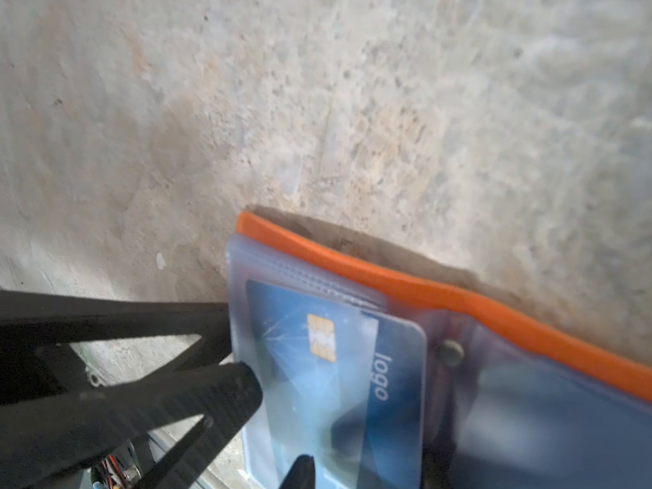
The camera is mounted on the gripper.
What's the range from the camera to point column 280, row 464?
~118 mm

Find the distance between the blue credit card at column 343, row 374 and the camera.
~87 mm

Camera-to-point column 454, row 115 range?
~64 mm

What distance separates point column 174, row 189 from the camera?
~134 mm

Given point column 159, row 123 and point column 480, row 278, return the one farther from the camera.
point column 159, row 123

What is the depth value of point column 345, row 299?
~83 mm

What's the range from the camera to point column 418, row 148?
~70 mm

